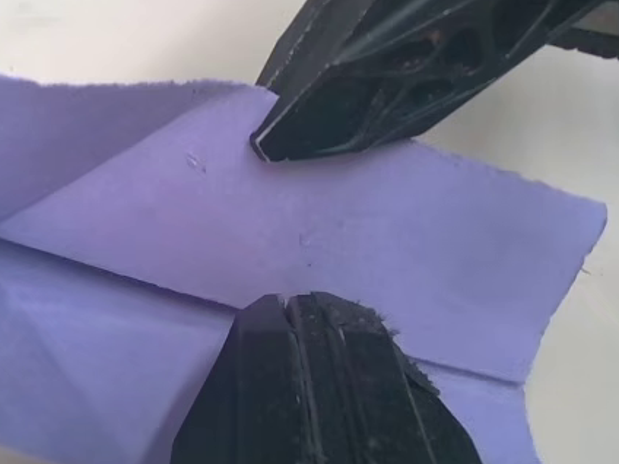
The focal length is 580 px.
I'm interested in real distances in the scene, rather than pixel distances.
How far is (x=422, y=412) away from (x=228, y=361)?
24mm

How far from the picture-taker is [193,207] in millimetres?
98

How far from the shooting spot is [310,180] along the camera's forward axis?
0.336ft

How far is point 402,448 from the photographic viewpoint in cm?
6.0

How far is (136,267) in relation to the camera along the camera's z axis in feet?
0.317

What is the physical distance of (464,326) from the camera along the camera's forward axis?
0.114 metres

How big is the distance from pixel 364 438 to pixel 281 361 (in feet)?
0.044

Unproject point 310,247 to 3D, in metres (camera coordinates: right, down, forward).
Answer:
(0.000, 0.003, 0.107)

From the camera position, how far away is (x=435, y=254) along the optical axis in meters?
0.111

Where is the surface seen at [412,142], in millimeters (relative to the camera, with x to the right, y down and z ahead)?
(18, -16, 107)

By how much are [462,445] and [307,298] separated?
0.030 metres

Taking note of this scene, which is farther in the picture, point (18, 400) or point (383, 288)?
point (383, 288)

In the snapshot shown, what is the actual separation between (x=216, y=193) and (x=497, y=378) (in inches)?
2.69

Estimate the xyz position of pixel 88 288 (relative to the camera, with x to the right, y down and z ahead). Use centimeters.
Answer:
(-3.8, 1.0, 9.5)

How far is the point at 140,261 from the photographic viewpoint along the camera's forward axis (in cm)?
9.7

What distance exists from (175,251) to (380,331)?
41 mm

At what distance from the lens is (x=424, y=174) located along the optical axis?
109 mm

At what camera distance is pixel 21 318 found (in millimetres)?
86

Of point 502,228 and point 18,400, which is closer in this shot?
point 18,400

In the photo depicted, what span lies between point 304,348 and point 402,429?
0.050 feet
